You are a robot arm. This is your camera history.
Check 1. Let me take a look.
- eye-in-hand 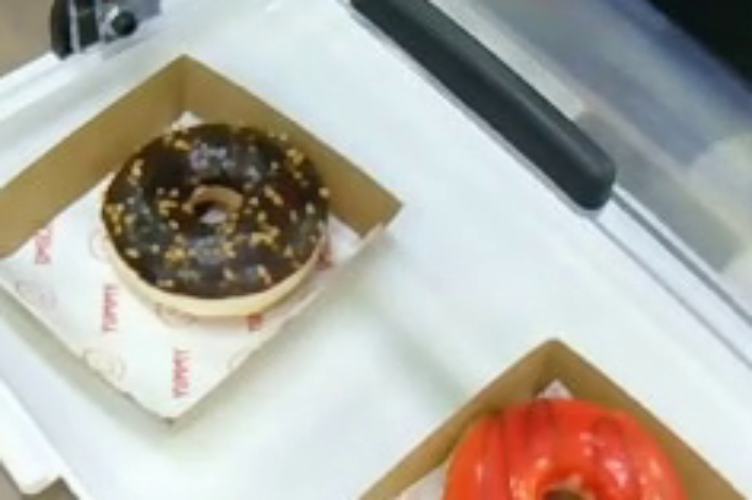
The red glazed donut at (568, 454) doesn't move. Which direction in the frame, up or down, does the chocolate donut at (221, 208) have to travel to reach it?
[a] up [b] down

b

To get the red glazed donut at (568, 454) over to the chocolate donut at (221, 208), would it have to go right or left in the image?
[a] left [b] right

a

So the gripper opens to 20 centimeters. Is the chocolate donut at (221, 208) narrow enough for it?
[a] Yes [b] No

a

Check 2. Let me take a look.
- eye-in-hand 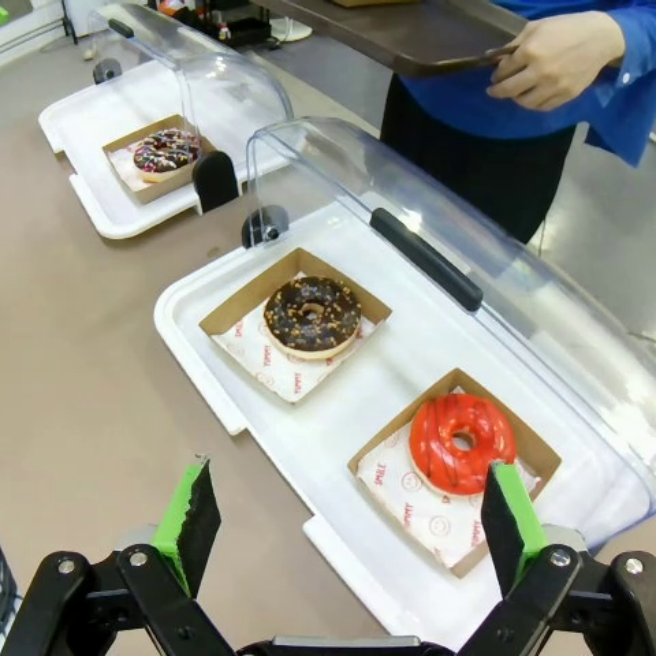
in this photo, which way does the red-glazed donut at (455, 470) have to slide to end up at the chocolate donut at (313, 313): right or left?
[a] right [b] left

b

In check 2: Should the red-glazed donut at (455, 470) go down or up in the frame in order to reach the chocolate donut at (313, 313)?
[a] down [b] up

b

